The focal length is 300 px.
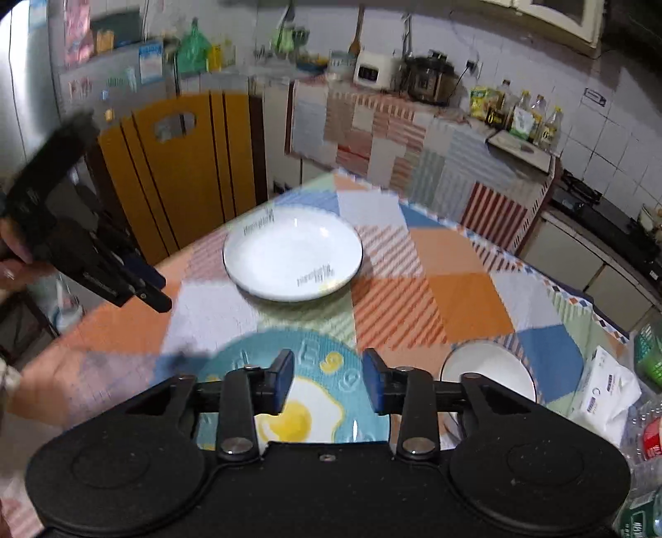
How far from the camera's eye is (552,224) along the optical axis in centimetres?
98.0

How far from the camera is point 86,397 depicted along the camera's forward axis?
281 mm

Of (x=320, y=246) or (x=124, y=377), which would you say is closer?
(x=124, y=377)

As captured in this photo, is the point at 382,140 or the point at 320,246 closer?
the point at 320,246

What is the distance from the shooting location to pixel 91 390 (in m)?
0.290

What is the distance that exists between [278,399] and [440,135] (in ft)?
4.226

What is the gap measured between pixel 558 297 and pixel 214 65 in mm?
2508

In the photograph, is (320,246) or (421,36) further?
(421,36)

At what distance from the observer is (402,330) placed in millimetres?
398

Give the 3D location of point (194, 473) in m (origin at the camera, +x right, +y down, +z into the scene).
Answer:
(-0.024, 0.034, 0.045)

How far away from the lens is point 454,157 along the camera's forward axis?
1.117 m

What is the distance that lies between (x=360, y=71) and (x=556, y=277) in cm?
134.6

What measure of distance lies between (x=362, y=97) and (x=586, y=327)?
1276 millimetres

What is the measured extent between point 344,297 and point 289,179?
159.3 centimetres

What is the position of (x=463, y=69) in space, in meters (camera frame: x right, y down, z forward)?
(0.676, -1.095, 1.155)

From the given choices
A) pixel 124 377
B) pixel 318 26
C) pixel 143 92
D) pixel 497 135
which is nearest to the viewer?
pixel 124 377

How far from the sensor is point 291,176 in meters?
1.812

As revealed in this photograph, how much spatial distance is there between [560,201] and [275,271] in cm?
117.9

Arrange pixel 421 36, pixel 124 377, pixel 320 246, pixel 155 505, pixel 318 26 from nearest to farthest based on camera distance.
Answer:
pixel 155 505, pixel 124 377, pixel 320 246, pixel 421 36, pixel 318 26

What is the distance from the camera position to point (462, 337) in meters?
0.395

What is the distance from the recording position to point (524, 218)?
1.052 metres

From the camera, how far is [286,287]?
42.7 centimetres

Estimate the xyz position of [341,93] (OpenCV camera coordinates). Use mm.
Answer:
(62, -925, 1265)
